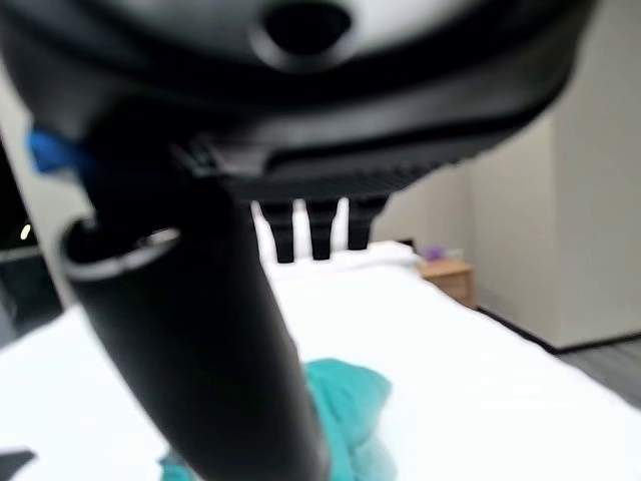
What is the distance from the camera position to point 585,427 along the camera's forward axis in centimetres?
34.0

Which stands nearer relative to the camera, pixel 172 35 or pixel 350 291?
pixel 172 35

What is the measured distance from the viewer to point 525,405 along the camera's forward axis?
39.1 centimetres

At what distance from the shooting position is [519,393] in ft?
1.351

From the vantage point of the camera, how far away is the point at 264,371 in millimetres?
64

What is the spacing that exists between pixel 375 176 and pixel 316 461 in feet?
0.253

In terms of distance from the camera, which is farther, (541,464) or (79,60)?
(541,464)

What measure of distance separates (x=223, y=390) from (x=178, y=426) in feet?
0.044

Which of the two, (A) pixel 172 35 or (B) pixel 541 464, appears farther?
(B) pixel 541 464

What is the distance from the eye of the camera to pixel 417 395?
0.449 meters

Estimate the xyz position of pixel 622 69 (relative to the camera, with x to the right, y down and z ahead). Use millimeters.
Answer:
(1313, -785, 1275)

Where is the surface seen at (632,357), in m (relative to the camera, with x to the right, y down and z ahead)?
(1.437, 0.490, 1.364)

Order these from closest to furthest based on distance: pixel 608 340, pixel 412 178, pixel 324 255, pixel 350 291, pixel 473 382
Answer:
pixel 412 178 → pixel 324 255 → pixel 473 382 → pixel 350 291 → pixel 608 340

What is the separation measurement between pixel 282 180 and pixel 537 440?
0.437 m

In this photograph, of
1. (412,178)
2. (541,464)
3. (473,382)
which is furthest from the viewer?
(473,382)

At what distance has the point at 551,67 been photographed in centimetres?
4.9

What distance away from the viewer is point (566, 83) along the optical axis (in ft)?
0.184

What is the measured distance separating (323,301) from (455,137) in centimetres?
90.7

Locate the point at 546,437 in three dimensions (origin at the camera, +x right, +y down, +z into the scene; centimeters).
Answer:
(25.6, 21.1, 33.9)

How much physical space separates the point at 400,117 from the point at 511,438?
1.426 feet

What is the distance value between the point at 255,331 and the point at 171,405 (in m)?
0.022

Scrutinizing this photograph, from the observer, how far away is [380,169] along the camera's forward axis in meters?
0.066

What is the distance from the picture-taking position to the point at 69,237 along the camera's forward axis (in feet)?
0.184
